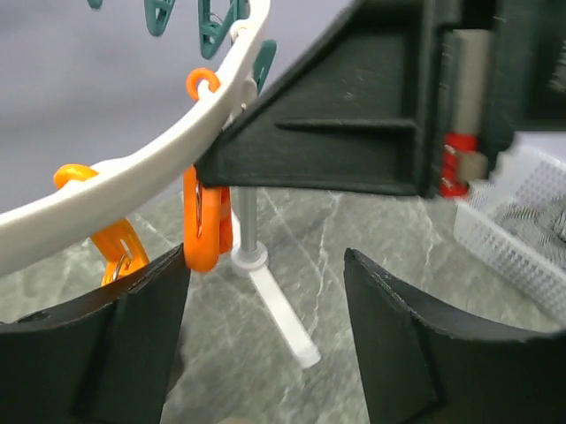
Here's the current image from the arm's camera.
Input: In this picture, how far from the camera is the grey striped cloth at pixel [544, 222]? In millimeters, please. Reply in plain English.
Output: The distance from the camera to the grey striped cloth at pixel [544, 222] is 597 millimeters.
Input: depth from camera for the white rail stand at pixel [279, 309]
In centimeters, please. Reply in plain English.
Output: The range from the camera to the white rail stand at pixel [279, 309] is 49.0 centimeters.
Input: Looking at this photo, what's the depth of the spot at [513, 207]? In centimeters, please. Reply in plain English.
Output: Seen from the camera, the spot at [513, 207] lies at a depth of 65.5 centimeters.
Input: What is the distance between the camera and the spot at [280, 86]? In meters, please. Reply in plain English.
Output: The camera is separated from the spot at [280, 86] by 0.121 meters.
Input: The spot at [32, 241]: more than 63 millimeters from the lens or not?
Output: yes
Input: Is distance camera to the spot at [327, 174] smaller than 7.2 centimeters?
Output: no
